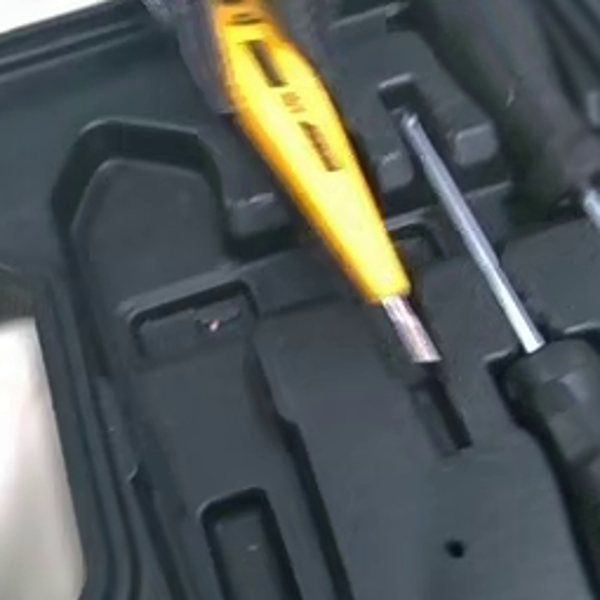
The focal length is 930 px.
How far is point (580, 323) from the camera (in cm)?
18.2
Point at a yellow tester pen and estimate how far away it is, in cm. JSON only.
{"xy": [285, 111], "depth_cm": 20.8}
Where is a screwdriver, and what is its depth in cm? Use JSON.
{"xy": [474, 17], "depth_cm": 22.0}
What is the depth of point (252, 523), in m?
0.181
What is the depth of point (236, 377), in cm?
19.6
